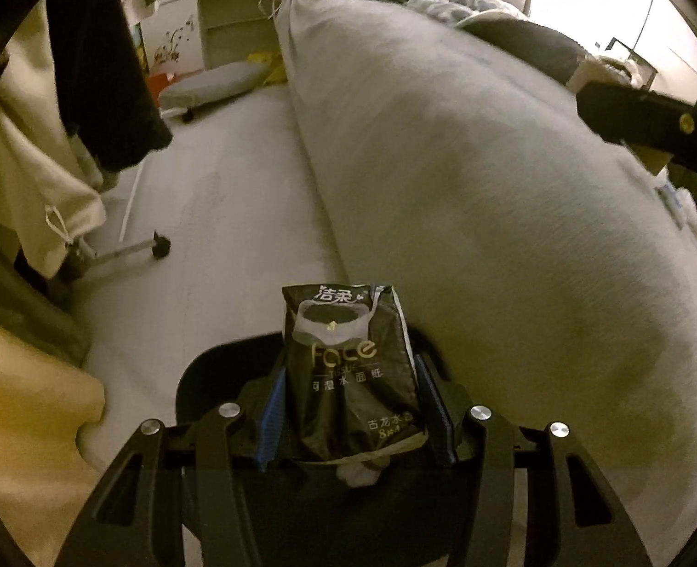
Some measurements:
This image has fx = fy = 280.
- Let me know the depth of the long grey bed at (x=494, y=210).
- 0.149 meters
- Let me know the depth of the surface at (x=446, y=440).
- 0.068 meters
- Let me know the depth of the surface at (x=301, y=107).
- 0.612 meters
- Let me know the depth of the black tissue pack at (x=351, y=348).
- 0.105 meters
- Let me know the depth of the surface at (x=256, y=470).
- 0.060 meters
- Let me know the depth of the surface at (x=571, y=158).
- 0.128 meters
